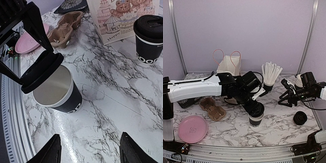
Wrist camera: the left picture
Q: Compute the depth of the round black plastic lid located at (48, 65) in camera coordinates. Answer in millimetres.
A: 153mm
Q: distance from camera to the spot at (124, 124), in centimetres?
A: 24.0cm
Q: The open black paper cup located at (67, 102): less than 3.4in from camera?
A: No
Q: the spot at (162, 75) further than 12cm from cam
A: Yes
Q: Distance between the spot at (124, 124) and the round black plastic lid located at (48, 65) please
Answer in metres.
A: 0.203m
